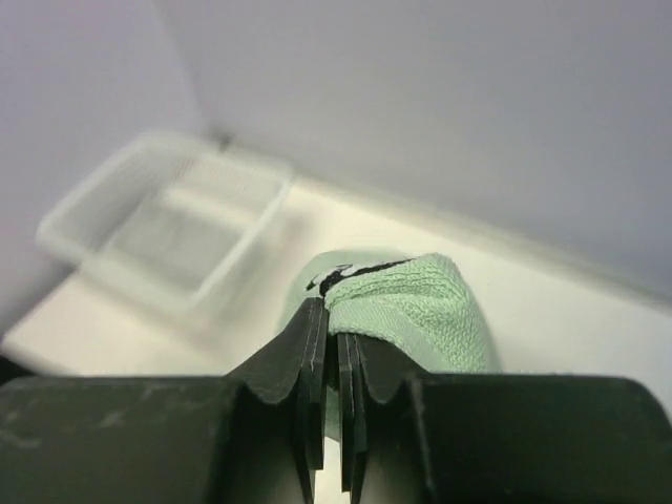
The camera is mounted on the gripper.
**Question:** From where this photo was taken, how far away is pixel column 558, row 183?
**Answer:** around 54.6 centimetres

**Question:** Camera-wise, pixel column 404, row 232 or the green cloth @ column 420, row 305, which is closer?
**Answer:** the green cloth @ column 420, row 305

**Question:** From this vantage point, how far off is pixel column 499, row 257?
**Answer:** around 57.8 centimetres

**Question:** is the camera less than 110 centimetres away from pixel column 261, row 265
**Answer:** yes

**Question:** From where this photo was taken, how far away is pixel column 513, row 160?
**Answer:** around 55.9 centimetres

**Question:** the depth at pixel column 89, row 100?
**Answer:** around 67.6 centimetres

